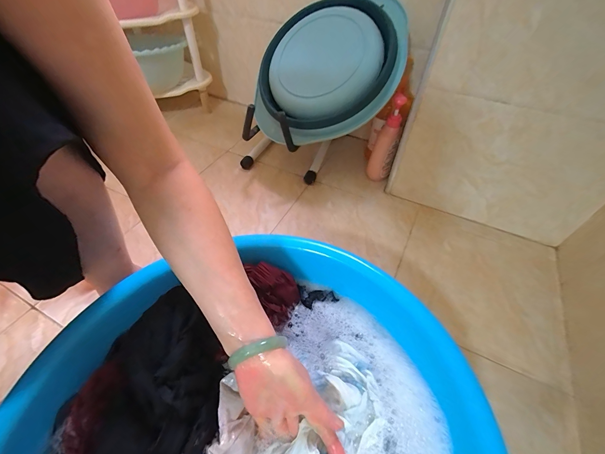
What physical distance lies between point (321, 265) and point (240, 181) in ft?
1.537

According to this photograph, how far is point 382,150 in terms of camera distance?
739 millimetres

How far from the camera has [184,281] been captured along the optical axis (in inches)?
11.81

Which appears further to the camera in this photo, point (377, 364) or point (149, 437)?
point (377, 364)

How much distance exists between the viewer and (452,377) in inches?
12.89

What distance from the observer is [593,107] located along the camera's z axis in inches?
18.64

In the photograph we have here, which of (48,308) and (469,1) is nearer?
(469,1)

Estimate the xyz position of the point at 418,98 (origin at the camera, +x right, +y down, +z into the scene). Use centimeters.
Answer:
(23.2, -25.6, 56.4)

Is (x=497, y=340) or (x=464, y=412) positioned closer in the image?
(x=464, y=412)

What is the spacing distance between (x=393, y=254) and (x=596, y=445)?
0.405 metres

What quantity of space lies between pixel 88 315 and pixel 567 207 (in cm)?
89.3

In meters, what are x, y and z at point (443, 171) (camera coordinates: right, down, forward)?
(0.332, -0.131, 0.660)

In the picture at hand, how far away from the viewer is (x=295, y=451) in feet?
1.014

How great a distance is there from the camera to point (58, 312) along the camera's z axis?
0.525m

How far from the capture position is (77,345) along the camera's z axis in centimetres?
34.2

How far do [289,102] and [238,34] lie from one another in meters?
0.413

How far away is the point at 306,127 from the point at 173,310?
500mm

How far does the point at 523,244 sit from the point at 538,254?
0.035 m

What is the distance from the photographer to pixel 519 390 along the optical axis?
458 millimetres

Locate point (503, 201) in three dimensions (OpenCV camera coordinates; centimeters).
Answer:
(46.1, -5.8, 64.1)

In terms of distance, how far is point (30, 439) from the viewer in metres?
0.292

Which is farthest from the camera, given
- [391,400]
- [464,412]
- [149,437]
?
[391,400]

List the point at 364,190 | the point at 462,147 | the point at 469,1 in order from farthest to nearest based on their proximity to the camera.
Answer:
1. the point at 364,190
2. the point at 462,147
3. the point at 469,1
